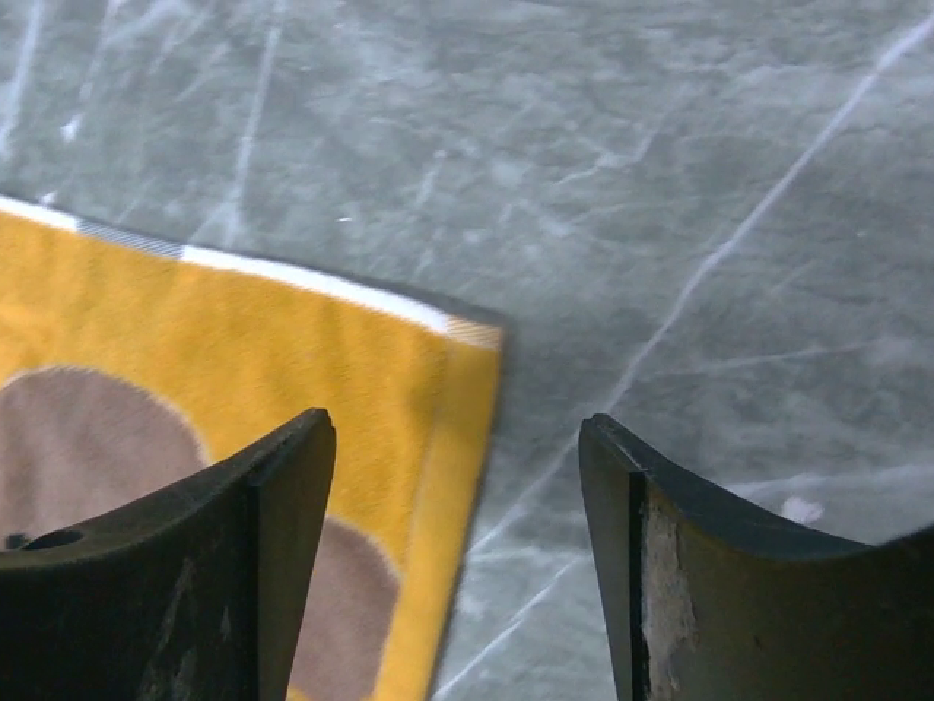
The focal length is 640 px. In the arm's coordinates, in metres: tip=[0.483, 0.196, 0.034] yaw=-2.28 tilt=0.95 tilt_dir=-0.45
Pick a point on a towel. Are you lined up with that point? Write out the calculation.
Towel: pixel (83, 354)
Where the gripper would land if it went straight down: (486, 420)
Offset right in the image ≈ -0.148 m
Offset up in the image ≈ 0.019 m
Image right, in the arm's axes = (cos(yaw), sin(yaw)) = (cos(-2.28), sin(-2.28)) = (-0.651, -0.759)
Image up, in the arm's axes = (-sin(yaw), cos(yaw)) = (0.759, -0.651)
Move = offset right · image right + offset up · image up = -0.148 · (-0.651, -0.759) + 0.019 · (0.759, -0.651) = (0.111, 0.100) m
Goal = tip + move = (0.483, 0.196) + (0.111, 0.100) = (0.594, 0.296) m
Length of the move = √(0.111² + 0.100²) = 0.149 m
Lined up (within 0.02 m)? 0.149 ≥ 0.02, so no
